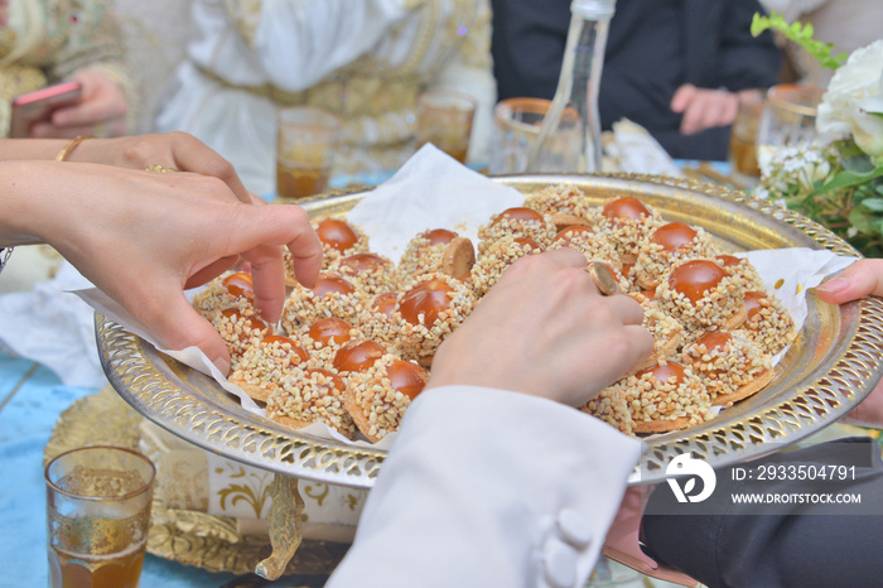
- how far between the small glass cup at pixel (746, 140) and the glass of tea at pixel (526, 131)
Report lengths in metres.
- 0.194 metres
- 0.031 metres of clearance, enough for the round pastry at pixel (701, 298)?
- No
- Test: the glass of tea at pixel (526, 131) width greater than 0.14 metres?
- No
